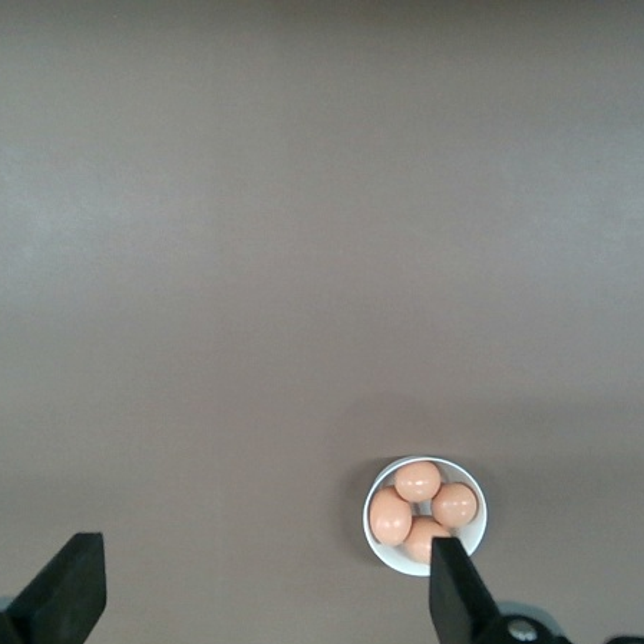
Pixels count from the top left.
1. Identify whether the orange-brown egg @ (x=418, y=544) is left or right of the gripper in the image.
Right
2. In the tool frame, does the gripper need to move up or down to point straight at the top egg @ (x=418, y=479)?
Down
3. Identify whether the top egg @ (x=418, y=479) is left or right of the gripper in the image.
Right
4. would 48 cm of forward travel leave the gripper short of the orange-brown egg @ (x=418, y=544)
No
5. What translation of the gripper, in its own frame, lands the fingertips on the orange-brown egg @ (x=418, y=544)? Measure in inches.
Right by 4.6 in, down by 6.7 in, forward by 13.5 in
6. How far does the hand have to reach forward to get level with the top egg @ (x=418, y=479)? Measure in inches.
13.8 in
